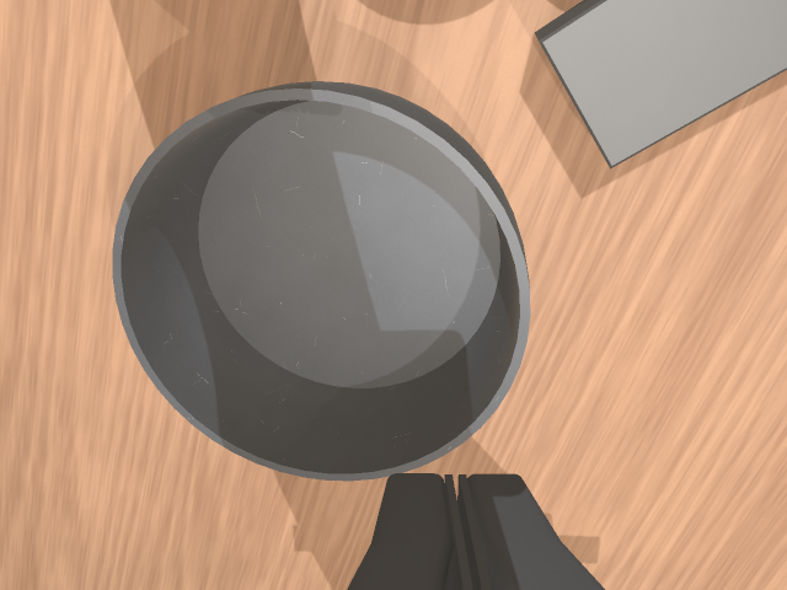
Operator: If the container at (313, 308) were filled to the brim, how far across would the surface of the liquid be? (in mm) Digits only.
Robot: 125
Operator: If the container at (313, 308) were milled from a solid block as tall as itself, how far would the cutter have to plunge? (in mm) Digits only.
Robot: 46
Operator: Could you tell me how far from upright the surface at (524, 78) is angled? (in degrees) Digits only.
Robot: 90
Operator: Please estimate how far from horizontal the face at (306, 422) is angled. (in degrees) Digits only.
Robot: 82
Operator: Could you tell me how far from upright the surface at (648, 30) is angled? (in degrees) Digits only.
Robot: 90
